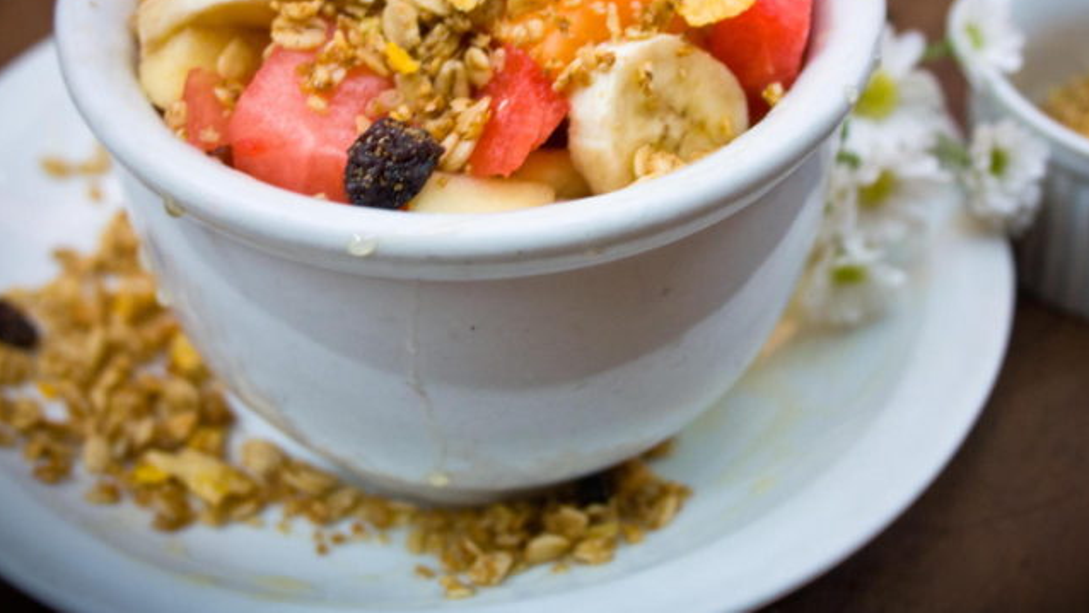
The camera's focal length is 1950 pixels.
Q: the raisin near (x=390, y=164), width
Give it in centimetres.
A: My estimate is 1.5 centimetres.
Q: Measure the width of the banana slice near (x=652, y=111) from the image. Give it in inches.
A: About 1.1 inches.
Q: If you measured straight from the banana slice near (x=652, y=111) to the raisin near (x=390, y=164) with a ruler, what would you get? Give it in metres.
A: They're about 0.041 metres apart.
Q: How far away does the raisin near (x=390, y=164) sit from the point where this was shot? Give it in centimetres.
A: 28.5 centimetres from the camera.
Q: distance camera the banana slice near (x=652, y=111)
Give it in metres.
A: Its depth is about 0.295 metres.
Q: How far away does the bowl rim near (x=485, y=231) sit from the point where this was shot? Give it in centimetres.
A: Somewhere near 27.2 centimetres.
